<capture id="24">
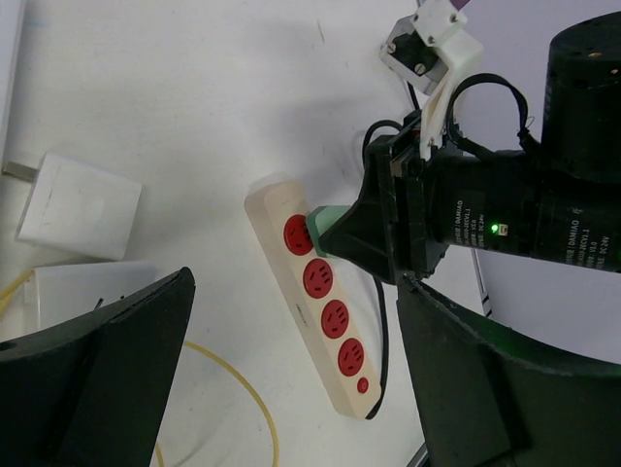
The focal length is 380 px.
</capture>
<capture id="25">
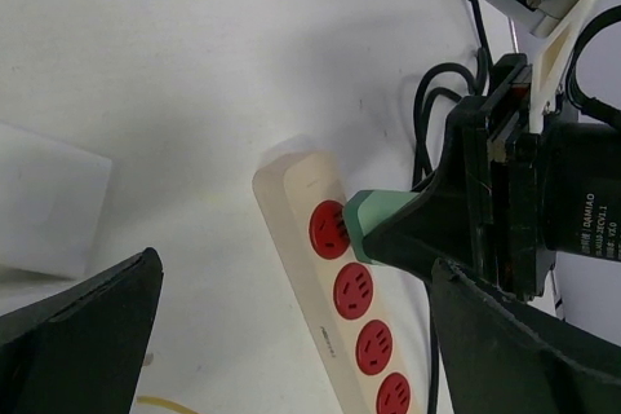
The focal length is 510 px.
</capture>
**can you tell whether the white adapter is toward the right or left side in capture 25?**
left

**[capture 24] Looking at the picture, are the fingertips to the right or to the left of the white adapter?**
right

